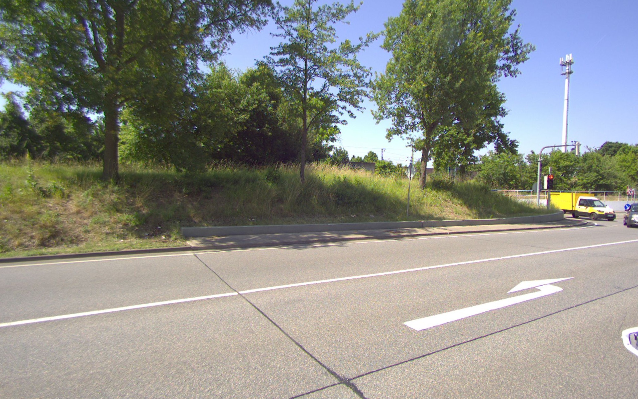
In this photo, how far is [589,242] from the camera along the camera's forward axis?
11.8m

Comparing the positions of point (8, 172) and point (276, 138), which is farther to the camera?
point (276, 138)

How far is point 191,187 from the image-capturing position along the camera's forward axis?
14.0 meters

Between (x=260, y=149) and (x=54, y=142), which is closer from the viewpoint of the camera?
(x=260, y=149)

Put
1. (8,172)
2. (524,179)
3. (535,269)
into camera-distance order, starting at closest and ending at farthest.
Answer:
(535,269) → (8,172) → (524,179)

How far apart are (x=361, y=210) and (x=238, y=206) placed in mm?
5916

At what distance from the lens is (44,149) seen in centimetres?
4170

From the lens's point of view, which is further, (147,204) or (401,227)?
(401,227)

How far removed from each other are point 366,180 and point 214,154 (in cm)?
1239

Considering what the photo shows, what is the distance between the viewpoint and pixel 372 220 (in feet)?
45.6

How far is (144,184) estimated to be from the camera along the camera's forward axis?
496 inches

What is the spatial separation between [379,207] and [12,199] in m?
14.5

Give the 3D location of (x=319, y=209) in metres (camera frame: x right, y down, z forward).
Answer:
(-0.10, 0.35, 14.85)

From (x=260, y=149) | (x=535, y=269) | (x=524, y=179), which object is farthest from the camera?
(x=524, y=179)

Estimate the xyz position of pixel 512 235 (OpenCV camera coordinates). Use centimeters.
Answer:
(790, 133, 1355)

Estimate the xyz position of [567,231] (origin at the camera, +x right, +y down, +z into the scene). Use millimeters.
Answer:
(11700, 1365, 15538)

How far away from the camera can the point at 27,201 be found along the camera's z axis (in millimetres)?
10260

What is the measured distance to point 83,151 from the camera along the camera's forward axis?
43707mm

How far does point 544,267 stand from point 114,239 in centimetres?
1108

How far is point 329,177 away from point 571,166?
2050 inches

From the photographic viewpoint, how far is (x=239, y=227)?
1098 centimetres

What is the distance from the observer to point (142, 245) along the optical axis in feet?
27.3

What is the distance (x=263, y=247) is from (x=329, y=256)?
2.06m
